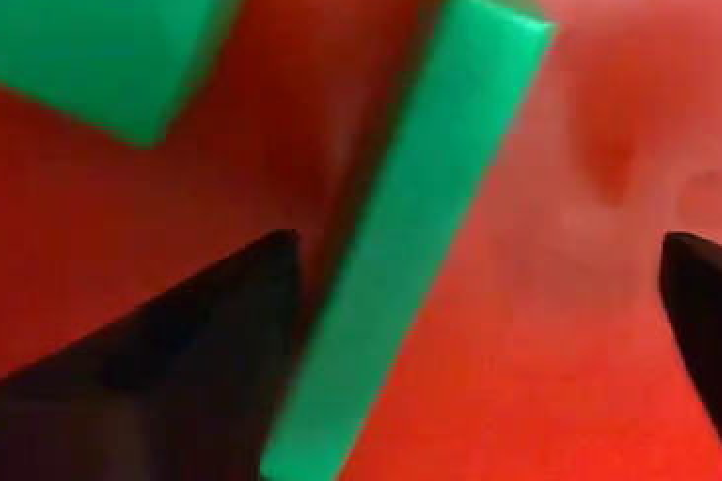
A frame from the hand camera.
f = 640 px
Right or left: which way to slide the gripper toward the long green block @ (403, 231)?
Left, I think.
